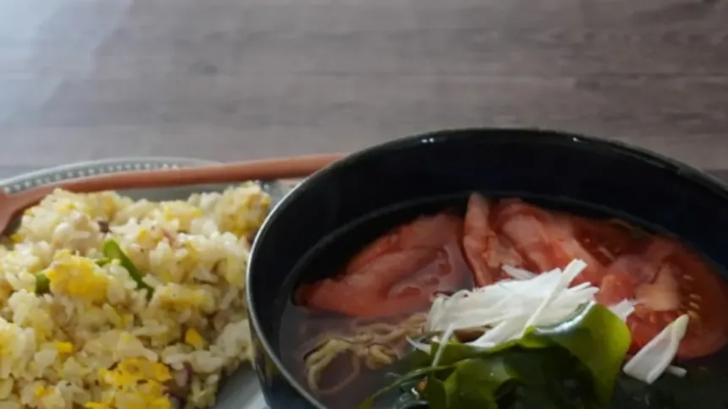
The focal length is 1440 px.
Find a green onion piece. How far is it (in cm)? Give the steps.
Pixel: (126, 264)
Edges: (105, 240), (152, 293)
Size in the image = sqrt((152 - 105)**2 + (293 - 240)**2) = 71 px
Physical size ~ 2.2 cm
Depth = focal length * physical size / size in the image = 1440 * 2.2 / 71 = 44.6 cm
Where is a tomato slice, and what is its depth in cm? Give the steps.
Pixel: (396, 271)
Edges: (308, 305), (460, 246)
Size in the image = sqrt((460 - 308)**2 + (305 - 246)**2) = 163 px
Physical size ~ 4.9 cm
Depth = focal length * physical size / size in the image = 1440 * 4.9 / 163 = 43.3 cm
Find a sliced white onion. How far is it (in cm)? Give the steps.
Pixel: (512, 305)
Edges: (426, 325), (597, 288)
Size in the image = sqrt((597 - 426)**2 + (325 - 288)**2) = 175 px
Physical size ~ 4.9 cm
Depth = focal length * physical size / size in the image = 1440 * 4.9 / 175 = 40.3 cm
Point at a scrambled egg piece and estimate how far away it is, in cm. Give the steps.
Pixel: (137, 394)
Edges: (99, 379), (176, 408)
Size in the image = sqrt((176 - 99)**2 + (408 - 379)**2) = 82 px
Physical size ~ 2.5 cm
Depth = focal length * physical size / size in the image = 1440 * 2.5 / 82 = 43.9 cm
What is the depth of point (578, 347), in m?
0.371
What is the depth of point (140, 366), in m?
0.436
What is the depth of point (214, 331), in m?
0.463
